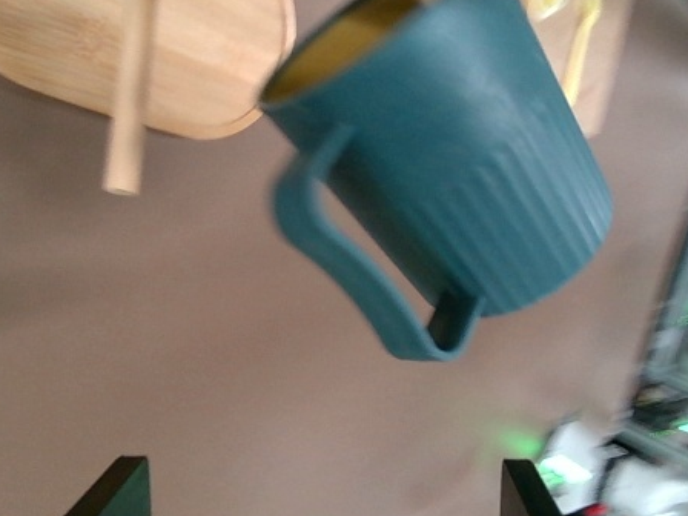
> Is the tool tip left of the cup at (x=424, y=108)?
yep
